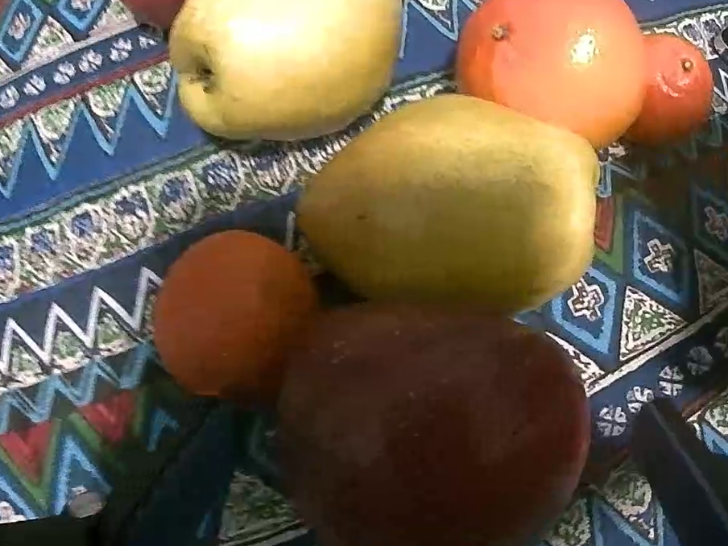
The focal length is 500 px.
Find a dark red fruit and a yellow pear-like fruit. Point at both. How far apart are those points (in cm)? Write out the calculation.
Dark red fruit: at (430, 433), depth ≈ 8.0 cm
Yellow pear-like fruit: at (454, 208), depth ≈ 11.1 cm
Offset across the image ≈ 4.1 cm
Depth offset = 11.1 − 8.0 = 3.1 cm
Straight-line distance = √(offset across the image² + depth offset²) = √(4.1² + 3.1²) = 5.1 cm
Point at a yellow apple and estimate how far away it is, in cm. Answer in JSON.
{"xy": [285, 39], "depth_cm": 11.8}
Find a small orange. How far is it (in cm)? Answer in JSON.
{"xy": [233, 312], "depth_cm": 10.8}
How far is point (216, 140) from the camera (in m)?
0.163
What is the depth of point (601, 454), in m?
0.144
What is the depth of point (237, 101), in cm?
12.4
